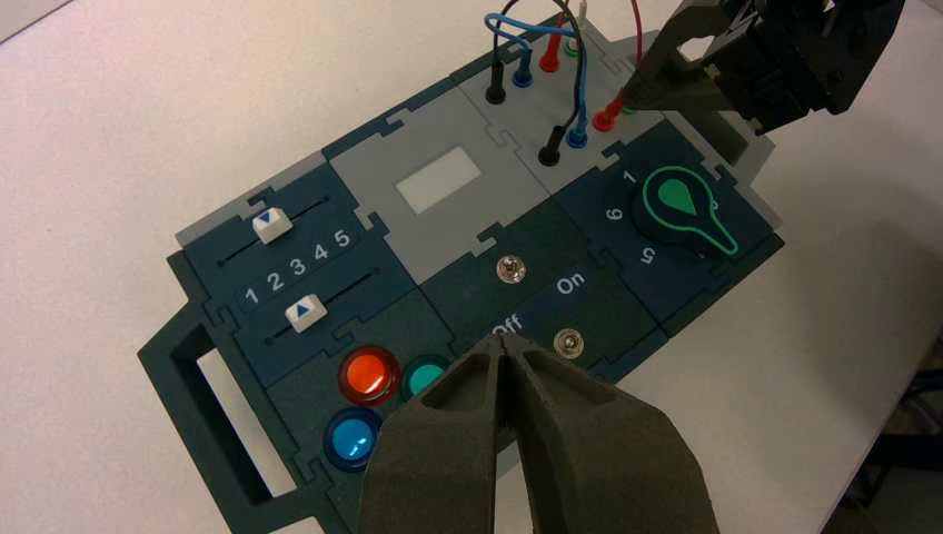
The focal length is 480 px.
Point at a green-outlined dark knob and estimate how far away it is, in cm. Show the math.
Position in the image: (676, 208)
Endpoints: (682, 243), (697, 173)
Size in the image = sqrt((697 - 682)^2 + (243 - 173)^2) = 72 px
True size ≈ 4.3 cm
Depth = focal length * true size / size in the image = 480 * 4.3 / 72 = 28.7 cm
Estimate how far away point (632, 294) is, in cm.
28.0
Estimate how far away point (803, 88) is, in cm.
15.0
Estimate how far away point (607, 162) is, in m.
0.305
